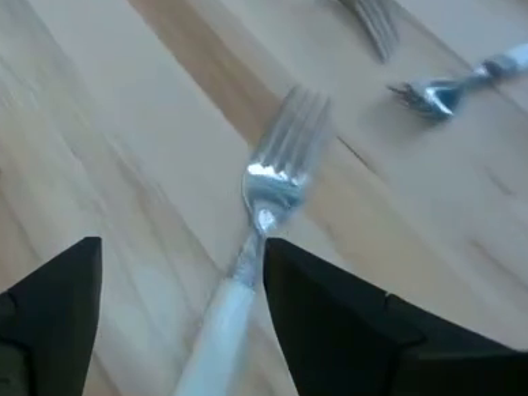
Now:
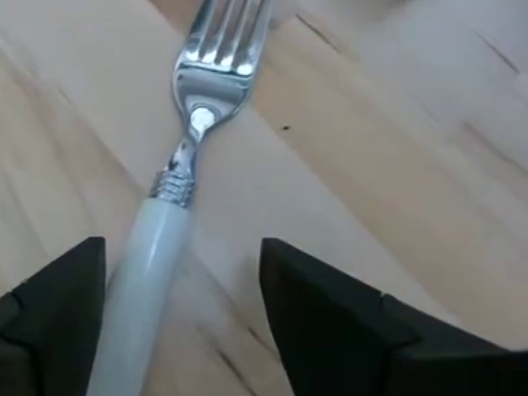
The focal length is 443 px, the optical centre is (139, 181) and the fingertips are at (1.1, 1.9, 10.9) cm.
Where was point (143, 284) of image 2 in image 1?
[220, 346]
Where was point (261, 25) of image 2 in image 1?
[313, 146]
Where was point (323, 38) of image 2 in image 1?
[359, 160]
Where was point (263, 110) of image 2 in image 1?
[312, 214]
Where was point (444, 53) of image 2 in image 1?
[454, 178]
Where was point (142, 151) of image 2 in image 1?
[219, 239]
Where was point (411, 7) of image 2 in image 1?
[428, 137]
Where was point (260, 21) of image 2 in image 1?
[312, 143]
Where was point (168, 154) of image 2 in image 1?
[239, 243]
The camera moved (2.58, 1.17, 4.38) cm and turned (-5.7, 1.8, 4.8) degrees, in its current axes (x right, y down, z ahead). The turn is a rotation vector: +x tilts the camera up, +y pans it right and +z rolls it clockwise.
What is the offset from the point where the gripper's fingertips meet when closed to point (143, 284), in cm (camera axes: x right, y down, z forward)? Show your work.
Same point in image 1: (220, 346)
Lens distortion: small
With the camera's turn undone = (220, 346) rotated by (5.7, -1.8, -4.8) degrees = (215, 290)
Shift in x = 215 − 143 = 72 px
Pixels from centre = 215 − 139 = 76 px
Depth = (focal length × move right − pixels from centre × move ahead) ÷ shift = (443 × 2.58 − 76 × 4.38) ÷ 72 = (1142.94 − 332.88) ÷ 72 = 810.06 ÷ 72 = 11.3 cm
Right of the camera = (x − centre x) × depth ÷ focal length = (143 − 139) × 11.3 ÷ 443 = 0.1 cm
Down from the camera = (y − centre y) × depth ÷ focal length = (284 − 181) × 11.3 ÷ 443 = 2.6 cm
From the fingertips = (right, down, depth) − fingertips = (0.1, 2.6, 11.3) − (1.1, 1.9, 10.9) = (-1.0, 0.7, 0.4) cm
Between the fingers? yes
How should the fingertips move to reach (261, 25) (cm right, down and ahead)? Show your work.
Same point in image 1: (313, 146)
Lens distortion: small
With the camera's turn undone = (313, 146) rotated by (5.7, -1.8, -4.8) degrees = (294, 88)
Shift in y = 88 − 25 = 63 px
Pixels from centre = 88 − 181 = -93 px
Depth = (focal length × move down − pixels from centre × move ahead) ÷ shift = (443 × 1.17 − (-93) × 4.38) ÷ 63 = (518.31 − (-407.34)) ÷ 63 = 925.65 ÷ 63 = 14.7 cm
Right of the camera = (x − centre x) × depth ÷ focal length = (261 − 139) × 14.7 ÷ 443 = 4.0 cm
Down from the camera = (y − centre y) × depth ÷ focal length = (25 − 181) × 14.7 ÷ 443 = -5.2 cm
From the fingertips = (right, down, depth) − fingertips = (4.0, -5.2, 14.7) − (1.1, 1.9, 10.9) = (2.9, -7.1, 3.8) cm
Between the fingers? no
